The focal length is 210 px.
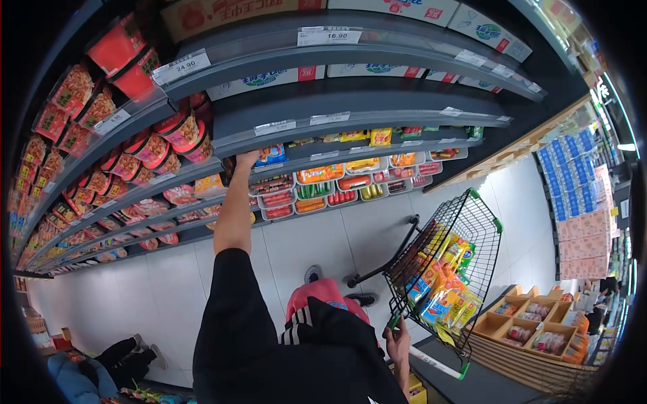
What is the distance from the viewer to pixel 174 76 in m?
0.206

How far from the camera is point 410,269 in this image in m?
0.866

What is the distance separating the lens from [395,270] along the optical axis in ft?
3.470

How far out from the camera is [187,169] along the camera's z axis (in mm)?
508

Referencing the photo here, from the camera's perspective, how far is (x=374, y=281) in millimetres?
1427

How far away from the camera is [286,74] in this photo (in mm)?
472

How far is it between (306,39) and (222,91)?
1.147 ft

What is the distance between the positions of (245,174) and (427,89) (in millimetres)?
691

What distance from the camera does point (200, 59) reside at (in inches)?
7.93

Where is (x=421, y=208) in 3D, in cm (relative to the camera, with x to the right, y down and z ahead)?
(78.1, -2.4, 159.8)

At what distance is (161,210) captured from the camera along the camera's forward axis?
0.693 meters

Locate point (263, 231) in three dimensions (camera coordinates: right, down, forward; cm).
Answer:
(-46.1, 14.8, 145.9)

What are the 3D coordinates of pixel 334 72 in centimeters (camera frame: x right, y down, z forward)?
(2.1, -40.1, 50.5)

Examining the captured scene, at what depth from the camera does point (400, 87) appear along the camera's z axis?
0.594 m

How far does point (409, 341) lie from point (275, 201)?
930 millimetres
